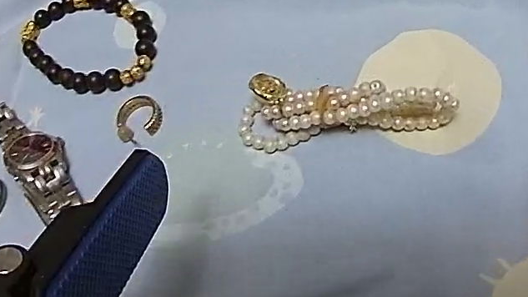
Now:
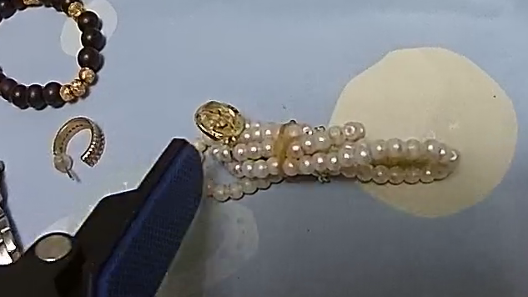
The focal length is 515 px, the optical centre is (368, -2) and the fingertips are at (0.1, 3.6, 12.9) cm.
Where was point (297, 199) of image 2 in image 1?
[332, 145]
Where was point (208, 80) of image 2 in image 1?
[254, 59]
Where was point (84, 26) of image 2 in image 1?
[138, 23]
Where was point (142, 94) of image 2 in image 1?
[196, 74]
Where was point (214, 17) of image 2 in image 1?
[254, 13]
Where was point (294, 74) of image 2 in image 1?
[324, 52]
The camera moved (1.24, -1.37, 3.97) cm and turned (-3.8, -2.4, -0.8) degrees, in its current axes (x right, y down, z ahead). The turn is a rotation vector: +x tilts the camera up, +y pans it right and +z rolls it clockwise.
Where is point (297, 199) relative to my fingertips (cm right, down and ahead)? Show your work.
Same point in image 1: (332, 145)
Lens distortion: too large to triangulate
Depth ≈ 11.8 cm
Right of the camera ≈ -1.7 cm
Down from the camera ≈ 4.9 cm
Offset = (right, down, depth) - fingertips = (-1.7, 4.9, 11.8) - (0.1, 3.6, 12.9) = (-1.8, 1.3, -1.1) cm
Would closing now pinch that exact spot? yes
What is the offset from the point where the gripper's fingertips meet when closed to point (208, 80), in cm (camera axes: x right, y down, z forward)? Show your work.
Same point in image 1: (254, 59)
Lens distortion: small
Without the rotation = (254, 59) rotated by (3.8, 2.4, 0.8) degrees = (276, 23)
Parallax in x = 276 - 208 = 68 px
Pixels from centre = 276 - 368 = -92 px
Depth = (focal length · move right - pixels from centre · move ahead) / parallax = (515 · 1.24 - (-92) · 3.97) / 68 = (638.6 - (-365.24)) / 68 = 1003.84 / 68 = 14.8 cm
Right of the camera = (x - centre x) · depth / focal length = (208 - 368) · 14.8 / 515 = -4.6 cm
Down from the camera = (y - centre y) · depth / focal length = (80 - (-2)) · 14.8 / 515 = 2.4 cm
Offset = (right, down, depth) - fingertips = (-4.6, 2.4, 14.8) - (0.1, 3.6, 12.9) = (-4.7, -1.2, 1.9) cm
Would closing now pinch that exact spot? no
